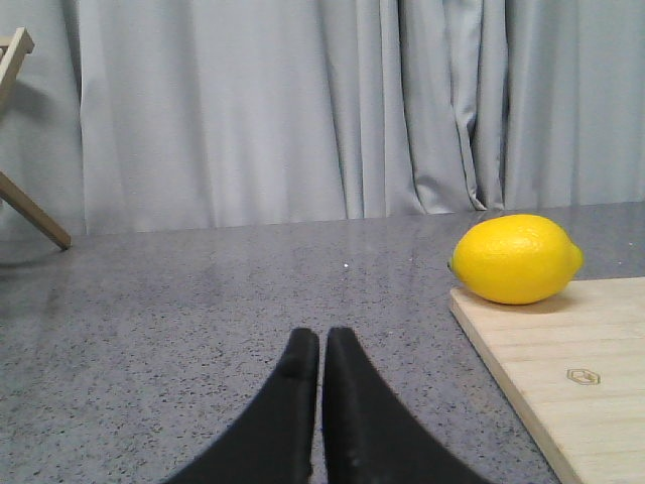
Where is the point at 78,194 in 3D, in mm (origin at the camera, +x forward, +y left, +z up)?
(704, 344, 38)

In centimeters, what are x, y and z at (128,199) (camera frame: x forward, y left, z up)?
(70.6, 27.5, 3.2)

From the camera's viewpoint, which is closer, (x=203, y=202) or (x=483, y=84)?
(x=483, y=84)

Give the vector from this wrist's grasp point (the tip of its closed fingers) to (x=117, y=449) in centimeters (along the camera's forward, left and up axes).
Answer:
(15.6, 11.1, -9.1)

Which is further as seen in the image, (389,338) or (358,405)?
(389,338)

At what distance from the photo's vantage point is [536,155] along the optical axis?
729mm

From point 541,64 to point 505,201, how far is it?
0.194 m

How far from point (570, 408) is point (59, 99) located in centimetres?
68.1

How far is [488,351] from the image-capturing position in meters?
0.320

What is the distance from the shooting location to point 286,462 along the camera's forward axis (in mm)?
64

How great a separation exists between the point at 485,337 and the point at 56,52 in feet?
2.072

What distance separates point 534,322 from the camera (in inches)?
13.69

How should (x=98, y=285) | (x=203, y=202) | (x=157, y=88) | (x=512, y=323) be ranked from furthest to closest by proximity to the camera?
(x=203, y=202), (x=157, y=88), (x=98, y=285), (x=512, y=323)

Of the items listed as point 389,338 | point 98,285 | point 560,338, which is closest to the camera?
point 560,338

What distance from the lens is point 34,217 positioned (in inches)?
23.09

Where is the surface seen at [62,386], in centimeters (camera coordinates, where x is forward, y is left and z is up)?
(33.6, 17.4, -11.1)

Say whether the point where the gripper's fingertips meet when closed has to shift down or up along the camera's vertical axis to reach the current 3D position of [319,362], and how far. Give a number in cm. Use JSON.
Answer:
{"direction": "down", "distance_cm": 3.7}

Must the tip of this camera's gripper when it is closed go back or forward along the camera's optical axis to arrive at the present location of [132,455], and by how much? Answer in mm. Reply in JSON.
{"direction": "forward", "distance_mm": 151}

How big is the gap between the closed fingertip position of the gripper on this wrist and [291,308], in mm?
327

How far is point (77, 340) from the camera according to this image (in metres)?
0.401

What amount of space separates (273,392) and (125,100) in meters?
0.661

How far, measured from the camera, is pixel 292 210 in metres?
0.724

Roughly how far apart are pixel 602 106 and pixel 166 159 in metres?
0.635

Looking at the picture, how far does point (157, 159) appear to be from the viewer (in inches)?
27.35

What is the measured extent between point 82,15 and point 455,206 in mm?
562

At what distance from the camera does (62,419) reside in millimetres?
300
